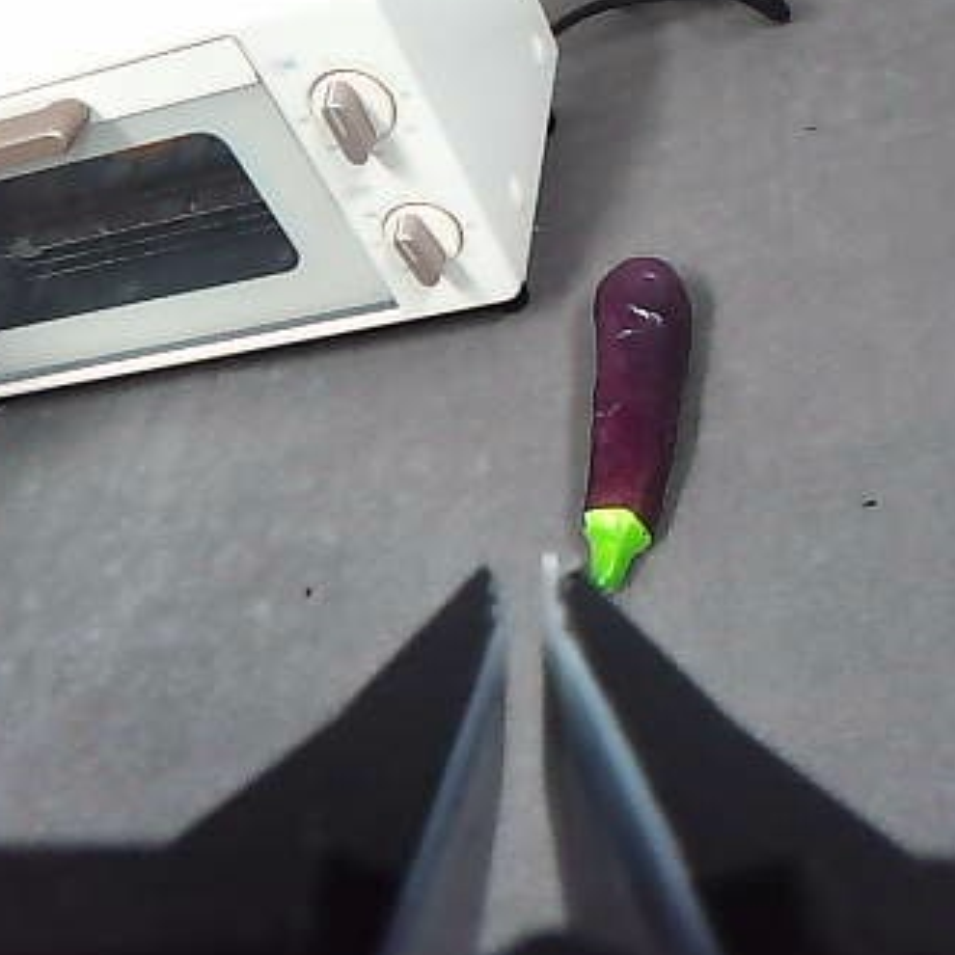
- If a gripper is opened to exactly fit the eggplant at [632, 395] and then used on the oven at [169, 33], would the opening be too wide or too narrow?
= too narrow
- Which would more easily pass through a narrow gap, the eggplant at [632, 395] or the oven at [169, 33]?
= the eggplant
- If the oven at [169, 33] gets towed away from the middle of the image, which side goes last, left or right?
= right
- Copying the photo's arrangement of the oven at [169, 33] and the eggplant at [632, 395] onto a shelf, which side would the oven at [169, 33] occupy, right or left?
= left
